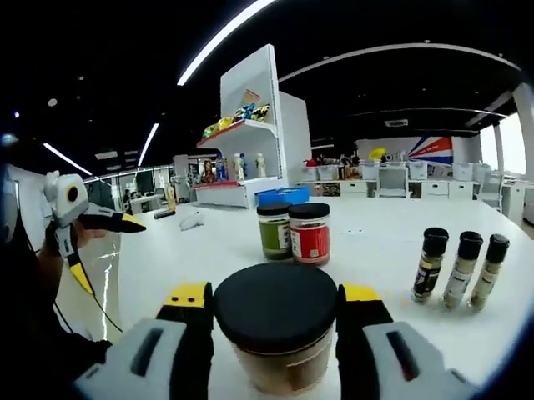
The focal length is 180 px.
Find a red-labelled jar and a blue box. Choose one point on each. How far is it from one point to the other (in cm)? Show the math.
Red-labelled jar: pixel (310, 217), depth: about 31.6 cm
Blue box: pixel (286, 195), depth: about 91.1 cm
Difference in the image plane: about 5.6 cm
Depth difference = 91.1 - 31.6 = 59.5 cm
Distance = sqrt(difference in the image plane^2 + depth difference^2) = sqrt(5.6^2 + 59.5^2) = 59.8 cm
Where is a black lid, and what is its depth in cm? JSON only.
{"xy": [275, 307], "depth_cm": 9.0}
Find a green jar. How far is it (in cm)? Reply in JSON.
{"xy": [273, 216], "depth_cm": 37.2}
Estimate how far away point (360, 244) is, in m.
0.40
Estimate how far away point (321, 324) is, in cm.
7.4
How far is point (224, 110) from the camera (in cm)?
154.3
